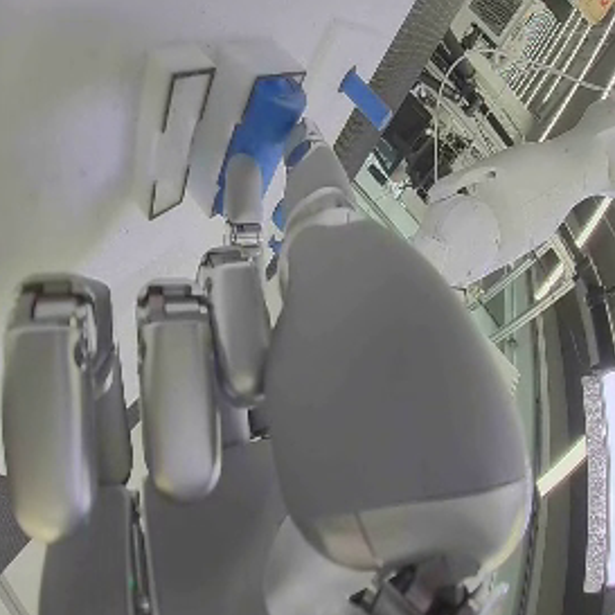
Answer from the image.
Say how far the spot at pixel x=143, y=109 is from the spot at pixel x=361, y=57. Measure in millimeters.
~199 millimeters

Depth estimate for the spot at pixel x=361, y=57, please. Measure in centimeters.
Its depth is about 21.4 centimeters.

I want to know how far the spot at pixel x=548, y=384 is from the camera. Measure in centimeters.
217.9 centimeters or so.

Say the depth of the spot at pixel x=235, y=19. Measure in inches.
That's 3.5 inches.

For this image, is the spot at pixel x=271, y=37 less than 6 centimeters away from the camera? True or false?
false

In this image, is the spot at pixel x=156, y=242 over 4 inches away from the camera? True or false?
true

